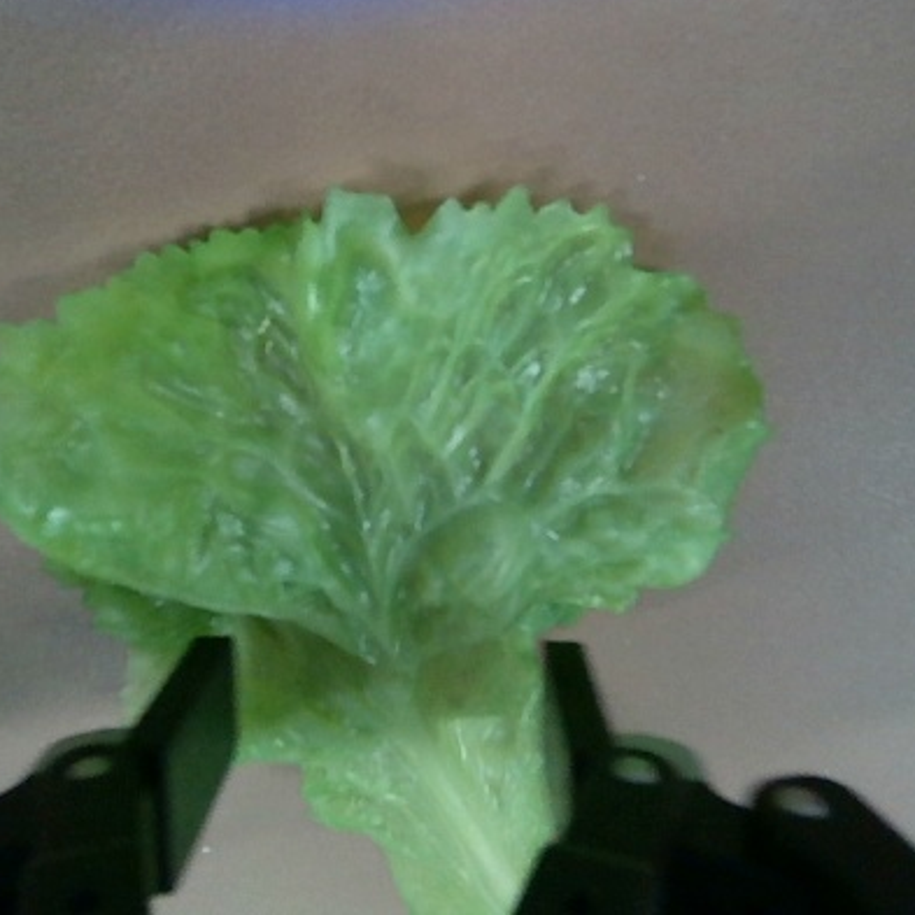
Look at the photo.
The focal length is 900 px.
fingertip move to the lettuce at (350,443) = left 0 cm; up 5 cm; back 3 cm
